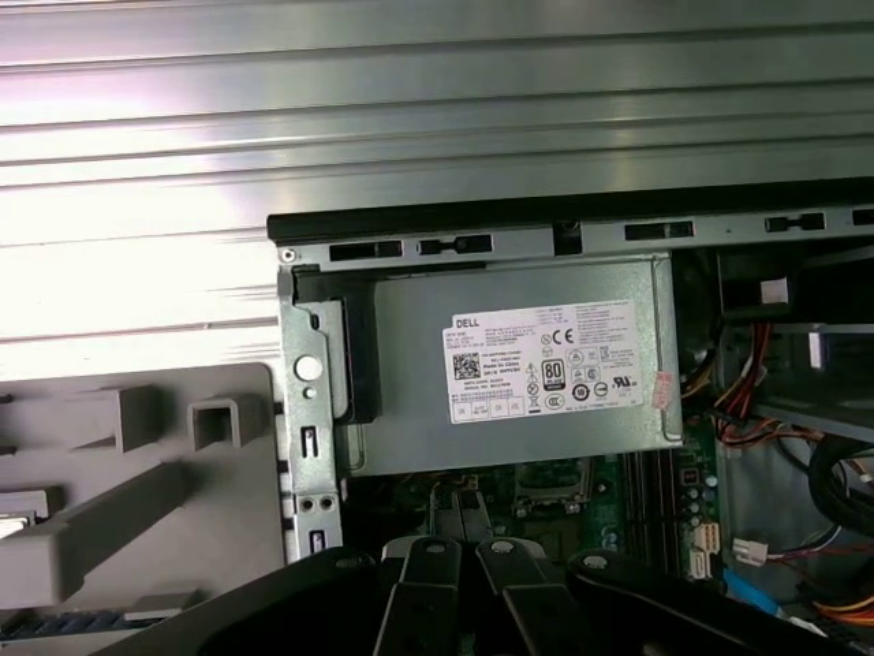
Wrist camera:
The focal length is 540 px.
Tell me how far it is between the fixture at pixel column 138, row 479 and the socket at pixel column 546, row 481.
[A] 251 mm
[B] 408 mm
A
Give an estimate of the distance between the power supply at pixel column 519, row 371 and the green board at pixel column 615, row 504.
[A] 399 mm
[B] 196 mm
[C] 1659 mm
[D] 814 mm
B
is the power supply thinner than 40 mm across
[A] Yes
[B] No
B
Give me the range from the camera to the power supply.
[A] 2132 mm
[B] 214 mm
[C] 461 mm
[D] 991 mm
B
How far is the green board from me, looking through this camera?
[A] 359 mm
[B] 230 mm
A
